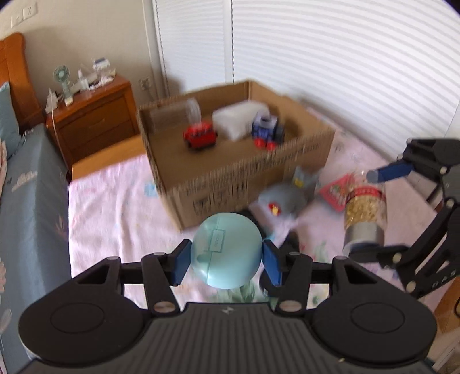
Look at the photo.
[request] To crop the wooden nightstand located at (x=99, y=118) out of this picture while leaving the red toy located at (x=200, y=135) in, which edge, left or right, should the crop come from?
[reply] left
[request] Excluding the object nearer the right edge of the view, which one remains, the wooden nightstand located at (x=99, y=118) or the red toy located at (x=200, y=135)?
[reply] the wooden nightstand
[request] A robot reported the red toy located at (x=200, y=135) as the less distant object compared with the wooden nightstand located at (x=99, y=118). Was that report accurate?
[reply] yes
